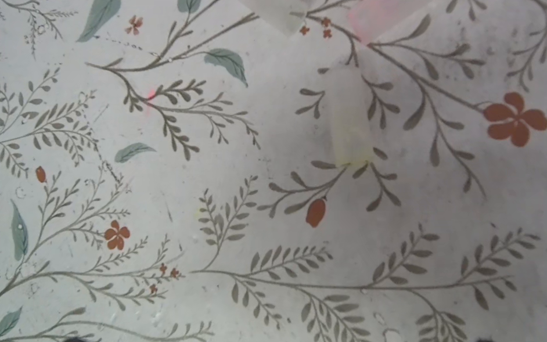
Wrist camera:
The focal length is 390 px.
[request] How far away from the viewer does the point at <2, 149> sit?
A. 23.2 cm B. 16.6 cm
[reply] A.
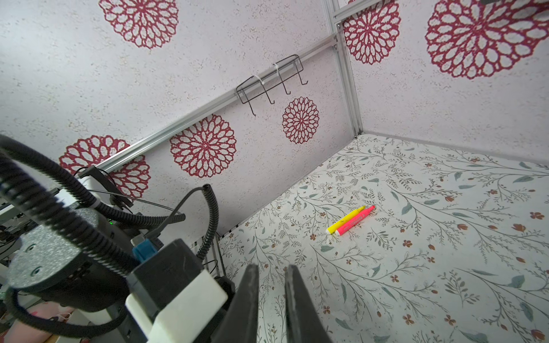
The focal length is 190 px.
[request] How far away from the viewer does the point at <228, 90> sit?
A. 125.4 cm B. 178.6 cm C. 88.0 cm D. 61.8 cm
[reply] D.
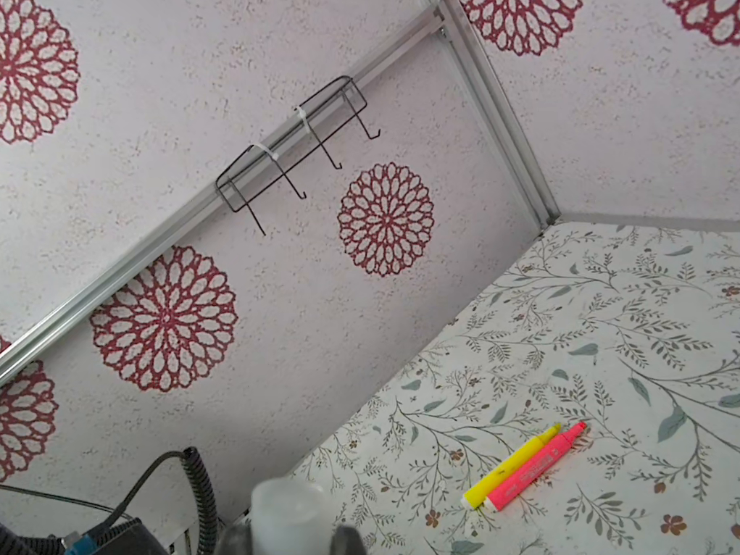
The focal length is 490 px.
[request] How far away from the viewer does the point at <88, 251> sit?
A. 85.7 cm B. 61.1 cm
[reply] B.
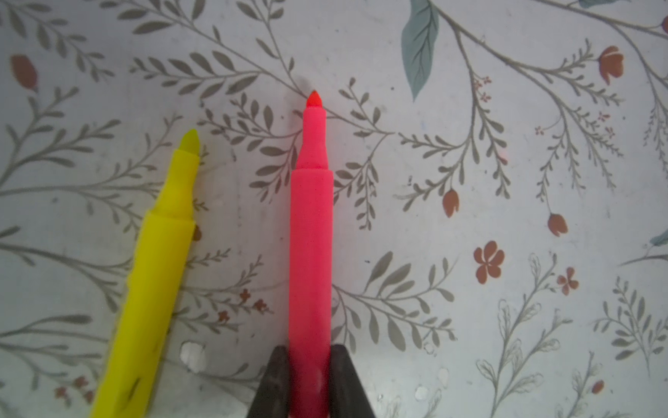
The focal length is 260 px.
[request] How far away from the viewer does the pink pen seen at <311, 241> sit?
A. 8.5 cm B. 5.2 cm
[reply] A.
